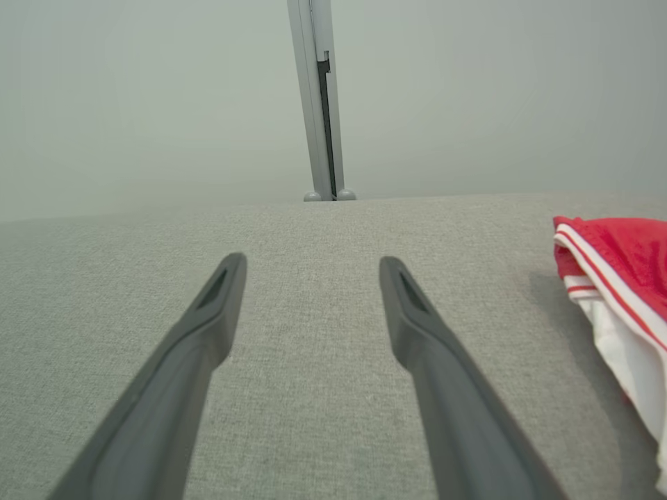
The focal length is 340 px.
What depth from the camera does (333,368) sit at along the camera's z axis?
8.06 inches

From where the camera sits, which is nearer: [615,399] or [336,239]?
[615,399]

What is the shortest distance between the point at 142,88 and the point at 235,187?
0.257 m

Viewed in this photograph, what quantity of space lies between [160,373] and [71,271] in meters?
0.348

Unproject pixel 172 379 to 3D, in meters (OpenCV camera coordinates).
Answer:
(-0.031, 0.025, 0.064)

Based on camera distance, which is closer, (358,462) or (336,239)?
(358,462)

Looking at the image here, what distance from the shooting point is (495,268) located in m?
0.270

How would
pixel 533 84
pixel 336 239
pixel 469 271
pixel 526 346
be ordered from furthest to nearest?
pixel 533 84 → pixel 336 239 → pixel 469 271 → pixel 526 346

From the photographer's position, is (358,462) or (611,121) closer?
(358,462)

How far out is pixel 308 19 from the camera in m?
0.550

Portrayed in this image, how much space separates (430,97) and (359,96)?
122 mm

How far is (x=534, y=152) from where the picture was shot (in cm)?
61.8

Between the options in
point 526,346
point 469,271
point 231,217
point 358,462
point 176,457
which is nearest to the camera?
point 176,457

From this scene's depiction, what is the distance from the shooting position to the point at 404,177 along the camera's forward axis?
680 millimetres

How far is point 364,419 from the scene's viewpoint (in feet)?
0.586

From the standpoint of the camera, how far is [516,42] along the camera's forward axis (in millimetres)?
531

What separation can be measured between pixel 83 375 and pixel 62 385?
14 millimetres

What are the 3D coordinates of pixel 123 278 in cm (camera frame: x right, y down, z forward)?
(-19.4, 2.6, 30.3)

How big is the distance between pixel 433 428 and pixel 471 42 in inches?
24.74

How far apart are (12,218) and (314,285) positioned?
3.473ft

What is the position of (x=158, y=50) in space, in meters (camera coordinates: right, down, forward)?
(-0.318, -0.364, 0.592)

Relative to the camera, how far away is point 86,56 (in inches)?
24.00

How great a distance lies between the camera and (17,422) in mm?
190
